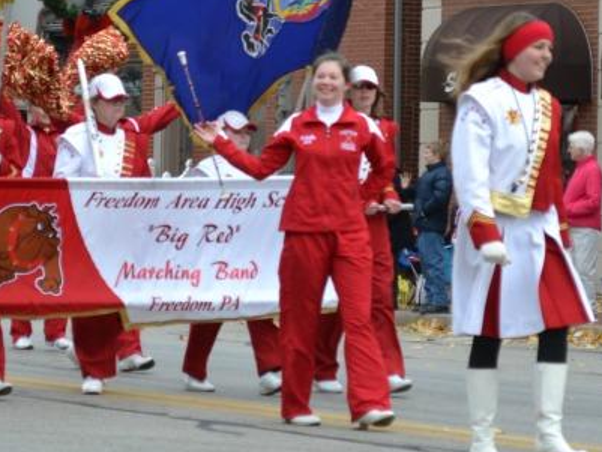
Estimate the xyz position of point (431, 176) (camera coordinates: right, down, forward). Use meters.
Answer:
(1.33, -0.50, 23.55)

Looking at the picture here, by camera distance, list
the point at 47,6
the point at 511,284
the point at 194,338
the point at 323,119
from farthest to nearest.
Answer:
the point at 47,6
the point at 194,338
the point at 323,119
the point at 511,284

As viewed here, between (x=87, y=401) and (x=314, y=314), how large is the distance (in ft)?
6.91

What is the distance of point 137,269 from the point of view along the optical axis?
562 inches

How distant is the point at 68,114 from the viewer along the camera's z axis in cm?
1536

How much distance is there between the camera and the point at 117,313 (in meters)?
14.2

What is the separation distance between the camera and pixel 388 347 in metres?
14.0

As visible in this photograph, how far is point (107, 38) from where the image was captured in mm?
15385

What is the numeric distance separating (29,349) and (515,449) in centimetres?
705

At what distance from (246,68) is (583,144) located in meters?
8.37

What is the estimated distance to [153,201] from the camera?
47.5 ft

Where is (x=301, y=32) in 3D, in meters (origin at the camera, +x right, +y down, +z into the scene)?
(0.00, -1.17, 14.06)

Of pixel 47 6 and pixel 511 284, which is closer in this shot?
pixel 511 284

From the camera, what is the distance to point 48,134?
1606 centimetres

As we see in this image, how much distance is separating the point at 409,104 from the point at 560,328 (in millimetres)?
23137

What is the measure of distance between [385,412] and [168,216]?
10.5 ft

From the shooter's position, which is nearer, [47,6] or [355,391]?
[355,391]

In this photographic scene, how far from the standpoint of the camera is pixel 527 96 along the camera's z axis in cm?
1033

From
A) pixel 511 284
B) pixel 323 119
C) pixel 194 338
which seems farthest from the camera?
pixel 194 338

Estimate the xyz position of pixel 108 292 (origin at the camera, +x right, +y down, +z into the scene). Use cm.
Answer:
(-117, 40, 1415)

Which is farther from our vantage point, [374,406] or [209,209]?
[209,209]

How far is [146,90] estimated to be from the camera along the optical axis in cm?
3807

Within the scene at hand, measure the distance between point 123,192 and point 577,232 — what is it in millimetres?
8477
